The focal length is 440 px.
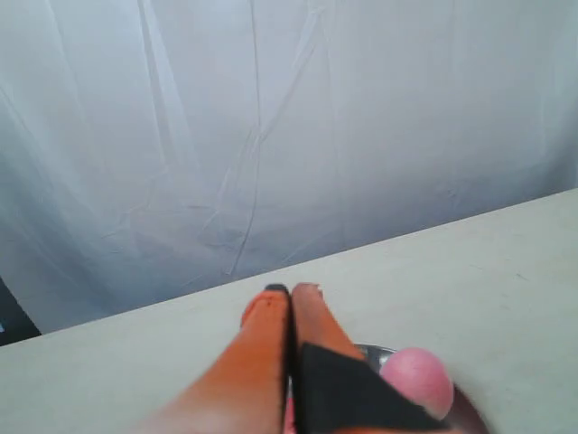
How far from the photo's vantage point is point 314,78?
31.24 inches

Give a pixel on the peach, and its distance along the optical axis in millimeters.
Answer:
(418, 380), 451 millimeters

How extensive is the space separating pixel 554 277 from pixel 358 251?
30.5 centimetres

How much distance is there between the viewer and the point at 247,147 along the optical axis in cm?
81.2

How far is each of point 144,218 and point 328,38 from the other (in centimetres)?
45.6

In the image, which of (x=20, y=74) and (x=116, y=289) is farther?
(x=116, y=289)

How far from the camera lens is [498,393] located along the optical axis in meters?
0.51

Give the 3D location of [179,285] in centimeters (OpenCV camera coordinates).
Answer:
(-21.5, 17.6, 88.6)

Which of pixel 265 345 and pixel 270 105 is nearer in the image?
pixel 265 345

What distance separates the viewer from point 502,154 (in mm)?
984

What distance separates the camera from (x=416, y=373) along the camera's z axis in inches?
17.91

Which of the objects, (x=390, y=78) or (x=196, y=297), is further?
(x=390, y=78)

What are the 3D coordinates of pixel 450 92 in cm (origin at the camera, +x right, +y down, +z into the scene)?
(32.1, -20.6, 88.4)

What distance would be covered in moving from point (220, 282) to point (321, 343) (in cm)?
85.2

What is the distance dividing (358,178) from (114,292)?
1.738 ft

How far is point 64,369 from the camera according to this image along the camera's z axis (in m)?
0.60

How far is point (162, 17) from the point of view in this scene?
0.68 metres

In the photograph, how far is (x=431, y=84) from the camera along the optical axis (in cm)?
86.5
